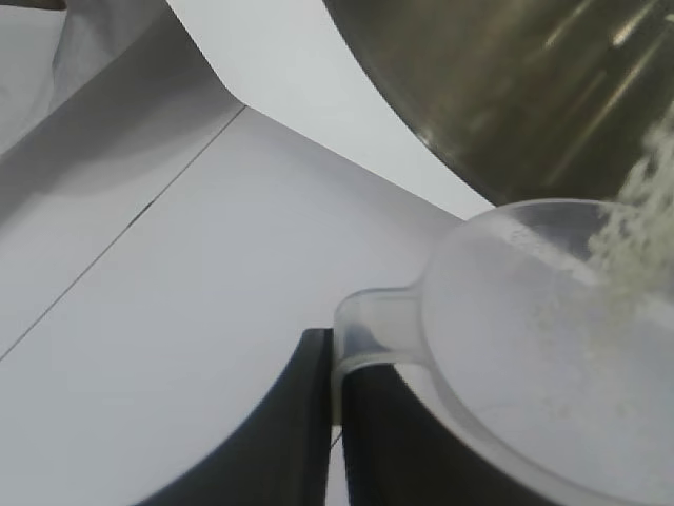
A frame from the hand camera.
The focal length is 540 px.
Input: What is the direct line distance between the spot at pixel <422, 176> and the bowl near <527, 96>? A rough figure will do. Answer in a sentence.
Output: The segment joining the spot at pixel <422, 176> and the bowl near <527, 96> has a length of 254 millimeters.
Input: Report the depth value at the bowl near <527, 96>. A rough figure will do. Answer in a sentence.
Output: The range from the camera to the bowl near <527, 96> is 216 millimeters.
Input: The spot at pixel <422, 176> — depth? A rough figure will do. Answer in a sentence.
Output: The distance between the lens and the spot at pixel <422, 176> is 470 millimeters.
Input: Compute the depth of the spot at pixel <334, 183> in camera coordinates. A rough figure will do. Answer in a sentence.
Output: The camera is separated from the spot at pixel <334, 183> by 688 millimeters.
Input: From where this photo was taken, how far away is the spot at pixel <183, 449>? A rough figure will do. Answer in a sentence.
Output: The photo places the spot at pixel <183, 449> at a depth of 574 millimeters.
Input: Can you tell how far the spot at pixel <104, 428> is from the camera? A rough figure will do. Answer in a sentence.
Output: Looking through the camera, the spot at pixel <104, 428> is about 618 millimeters away.
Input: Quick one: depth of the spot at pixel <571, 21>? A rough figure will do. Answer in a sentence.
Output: The spot at pixel <571, 21> lies at roughly 208 millimeters from the camera.
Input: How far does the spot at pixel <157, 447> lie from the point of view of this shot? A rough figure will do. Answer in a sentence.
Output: From the viewpoint of this photo, the spot at pixel <157, 447> is 586 millimeters away.
